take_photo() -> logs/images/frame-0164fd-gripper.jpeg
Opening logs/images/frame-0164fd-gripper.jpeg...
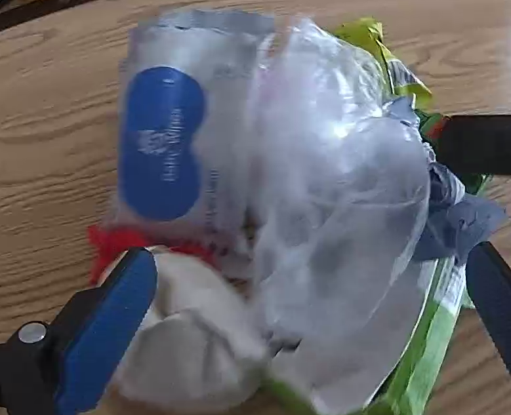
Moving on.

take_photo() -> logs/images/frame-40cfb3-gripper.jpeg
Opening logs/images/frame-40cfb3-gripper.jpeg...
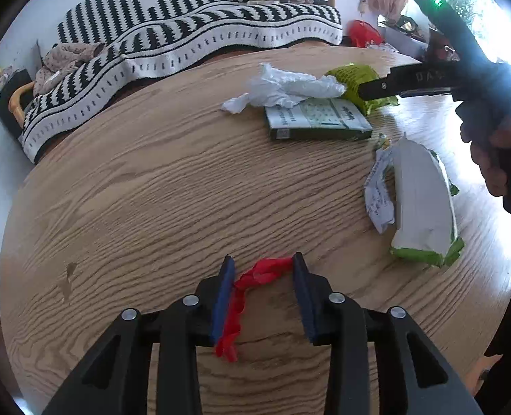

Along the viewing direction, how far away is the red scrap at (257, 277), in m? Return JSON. {"value_m": 0.113}
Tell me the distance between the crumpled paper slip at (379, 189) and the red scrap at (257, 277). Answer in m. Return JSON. {"value_m": 0.104}
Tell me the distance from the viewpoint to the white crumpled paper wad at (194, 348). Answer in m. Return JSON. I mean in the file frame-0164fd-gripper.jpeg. {"value_m": 0.141}
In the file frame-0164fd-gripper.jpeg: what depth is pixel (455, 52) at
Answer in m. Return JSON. {"value_m": 0.293}
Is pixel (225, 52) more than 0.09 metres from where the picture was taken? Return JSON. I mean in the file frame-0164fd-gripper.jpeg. {"value": true}
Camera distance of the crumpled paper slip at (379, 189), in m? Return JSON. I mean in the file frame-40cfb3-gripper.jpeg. {"value_m": 0.131}
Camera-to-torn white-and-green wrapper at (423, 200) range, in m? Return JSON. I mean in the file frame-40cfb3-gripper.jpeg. {"value_m": 0.111}
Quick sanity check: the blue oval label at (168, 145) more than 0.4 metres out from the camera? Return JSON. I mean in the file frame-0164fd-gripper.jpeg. {"value": false}
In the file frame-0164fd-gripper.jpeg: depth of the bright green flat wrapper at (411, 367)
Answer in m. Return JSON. {"value_m": 0.145}
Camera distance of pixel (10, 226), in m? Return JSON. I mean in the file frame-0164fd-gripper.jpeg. {"value_m": 0.219}
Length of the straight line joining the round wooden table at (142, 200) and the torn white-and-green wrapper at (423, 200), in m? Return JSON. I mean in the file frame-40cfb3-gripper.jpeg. {"value_m": 0.221}
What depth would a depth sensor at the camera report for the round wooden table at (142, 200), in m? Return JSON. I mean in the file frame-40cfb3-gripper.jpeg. {"value_m": 0.161}
